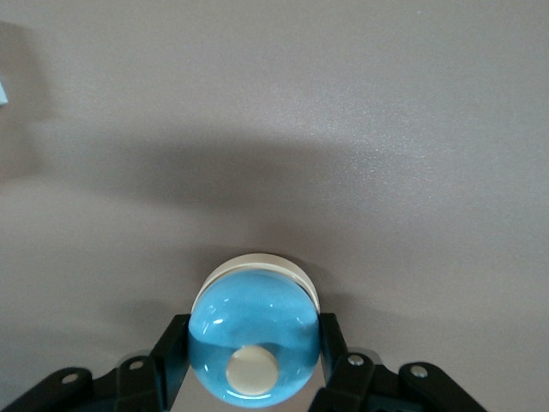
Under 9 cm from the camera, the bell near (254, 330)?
No
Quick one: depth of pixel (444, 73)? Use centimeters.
Depth: 14.7 cm.
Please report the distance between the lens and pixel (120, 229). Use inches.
The camera is 6.5 in from pixel (120, 229).
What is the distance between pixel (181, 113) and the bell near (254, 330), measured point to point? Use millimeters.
roughly 102 mm
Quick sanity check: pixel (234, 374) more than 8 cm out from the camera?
Yes
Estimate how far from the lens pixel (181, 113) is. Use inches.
About 6.1 in from the camera.
